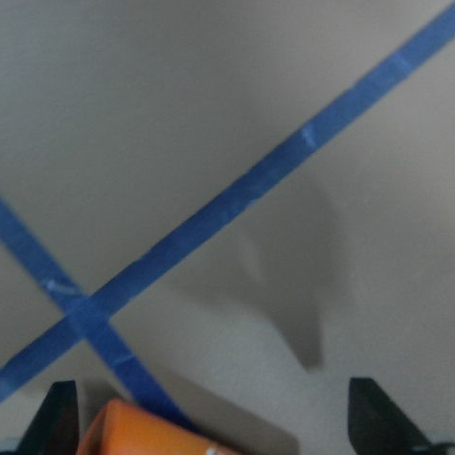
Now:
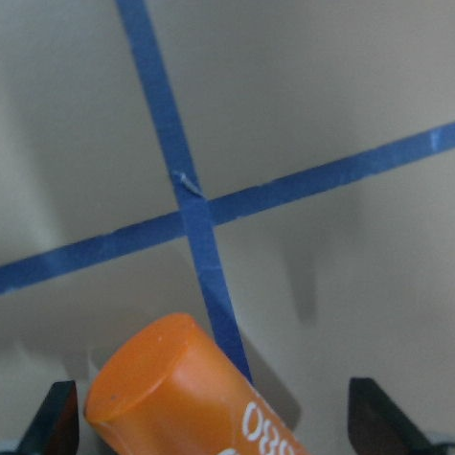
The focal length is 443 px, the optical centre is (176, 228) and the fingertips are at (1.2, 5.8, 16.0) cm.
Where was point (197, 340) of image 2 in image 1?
[133, 430]
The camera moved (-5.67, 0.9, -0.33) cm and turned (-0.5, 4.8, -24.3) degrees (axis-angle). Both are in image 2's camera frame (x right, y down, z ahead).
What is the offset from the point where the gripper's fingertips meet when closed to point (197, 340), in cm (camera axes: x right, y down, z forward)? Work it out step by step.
Match in image 1: (133, 430)
Lens distortion: small
With the camera's turn undone = (133, 430) rotated by (0.5, -4.8, 24.3) degrees = (16, 385)
Shift in x = 16 − 197 = -181 px
Pixels from centre = 16 − 176 = -160 px
Depth = (focal length × move right − pixels from centre × move ahead) ÷ shift = (443 × (-5.67) − (-160) × (-0.33)) ÷ (-181) = (-2511.81 − 52.8) ÷ (-181) = -2564.61 ÷ (-181) = 14.2 cm
Right of the camera = (x − centre x) × depth ÷ focal length = (197 − 176) × 14.2 ÷ 443 = 0.7 cm
Down from the camera = (y − centre y) × depth ÷ focal length = (340 − 228) × 14.2 ÷ 443 = 3.6 cm
From the fingertips = (right, down, depth) − fingertips = (0.7, 3.6, 14.2) − (1.2, 5.8, 16.0) = (-0.5, -2.2, -1.8) cm
Between the fingers? no
